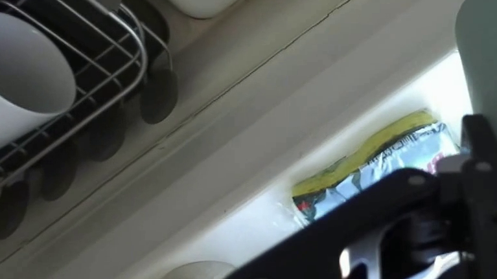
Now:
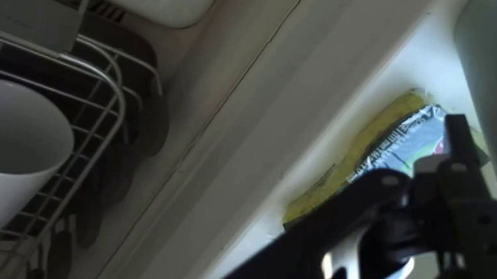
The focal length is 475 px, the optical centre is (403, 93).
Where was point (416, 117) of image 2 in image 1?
[427, 129]
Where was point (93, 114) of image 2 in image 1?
[95, 78]
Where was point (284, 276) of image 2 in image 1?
on the gripper
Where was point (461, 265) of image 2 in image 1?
on the gripper
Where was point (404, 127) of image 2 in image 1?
[416, 135]
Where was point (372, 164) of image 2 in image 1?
[383, 160]
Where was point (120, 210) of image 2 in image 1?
[85, 173]
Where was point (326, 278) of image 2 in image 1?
on the gripper
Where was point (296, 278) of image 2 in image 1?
on the gripper
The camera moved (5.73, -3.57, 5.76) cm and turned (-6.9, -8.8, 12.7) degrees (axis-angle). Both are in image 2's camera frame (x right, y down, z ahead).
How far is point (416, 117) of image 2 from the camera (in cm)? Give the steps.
Same point in image 1: (427, 129)
Lens distortion: small
Corrected for the turn = (427, 129) rotated by (6.9, 8.8, -12.7) degrees = (502, 58)
Shift in x = 502 - 416 = 86 px
Pixels from centre = 502 - 403 = 99 px
Depth = (focal length * move right - pixels from centre * move ahead) / shift = (475 * 5.73 - 99 * 5.76) / 86 = (2721.75 - 570.24) / 86 = 2151.51 / 86 = 25.0 cm
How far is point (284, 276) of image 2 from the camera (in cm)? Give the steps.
Same point in image 1: it moves with the camera, so can't triangulate
Depth ~ 8.8 cm
